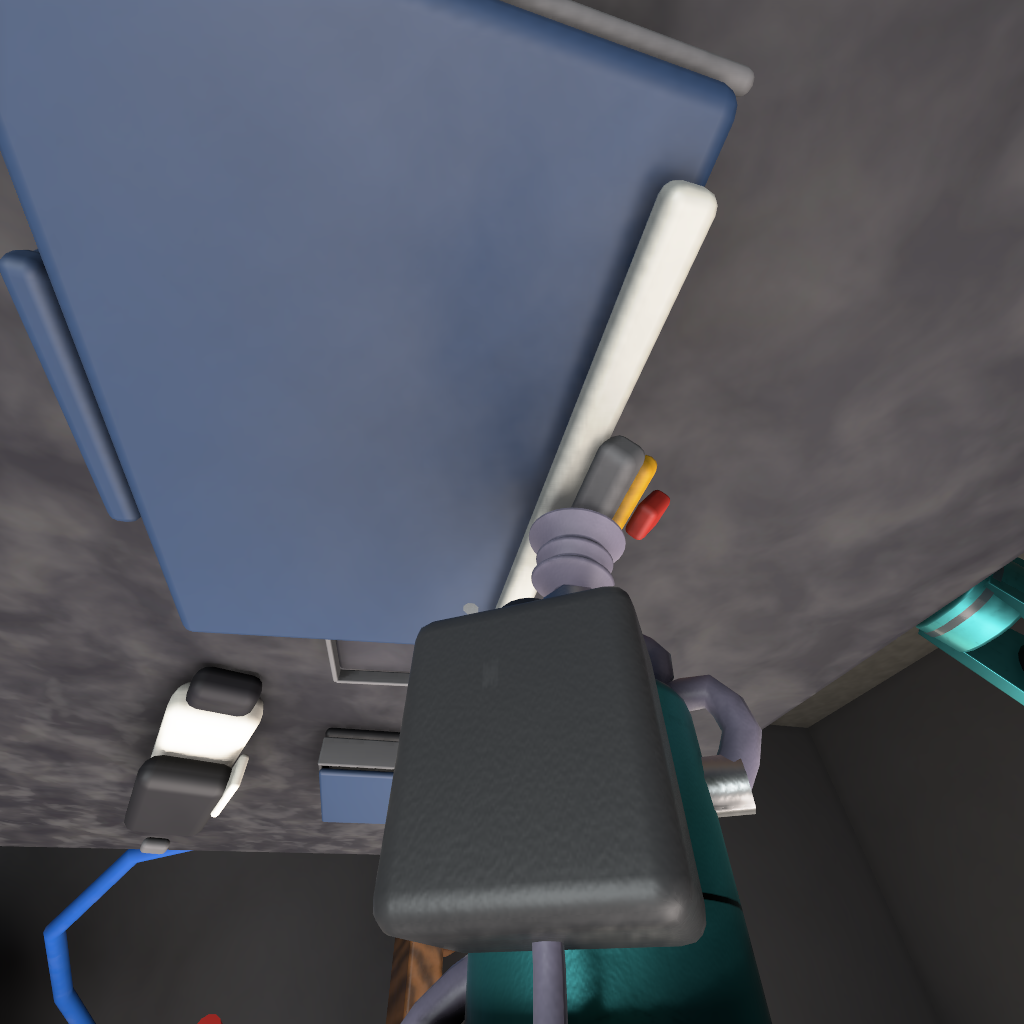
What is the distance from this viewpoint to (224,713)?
1.014 ft

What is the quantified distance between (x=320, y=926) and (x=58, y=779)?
1377mm

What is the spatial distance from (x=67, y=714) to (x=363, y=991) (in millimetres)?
1542

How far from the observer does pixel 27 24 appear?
0.218ft

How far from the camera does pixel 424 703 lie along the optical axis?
0.204ft

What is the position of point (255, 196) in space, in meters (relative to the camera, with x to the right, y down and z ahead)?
(-0.043, -0.053, 0.082)

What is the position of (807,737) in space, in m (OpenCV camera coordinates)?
(1.366, 1.043, 2.271)

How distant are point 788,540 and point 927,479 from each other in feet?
0.195

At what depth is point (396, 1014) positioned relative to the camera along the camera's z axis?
102.5 centimetres

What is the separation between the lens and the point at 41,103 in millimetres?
72

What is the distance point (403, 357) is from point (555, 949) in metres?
0.098

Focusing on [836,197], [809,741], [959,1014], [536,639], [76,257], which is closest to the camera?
[536,639]

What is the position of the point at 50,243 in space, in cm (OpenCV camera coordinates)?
(-7.9, -4.6, 8.5)

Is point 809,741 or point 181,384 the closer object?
point 181,384

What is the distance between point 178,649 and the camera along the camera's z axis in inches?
11.51

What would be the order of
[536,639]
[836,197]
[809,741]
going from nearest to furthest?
[536,639] < [836,197] < [809,741]

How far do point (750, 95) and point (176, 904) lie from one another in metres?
2.005

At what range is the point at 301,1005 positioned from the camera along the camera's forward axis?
51.23 inches

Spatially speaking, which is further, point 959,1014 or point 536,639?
point 959,1014

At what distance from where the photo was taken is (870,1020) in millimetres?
1581

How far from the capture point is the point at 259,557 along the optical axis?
145mm

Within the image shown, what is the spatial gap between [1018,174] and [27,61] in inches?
8.59

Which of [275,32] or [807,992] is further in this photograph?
[807,992]
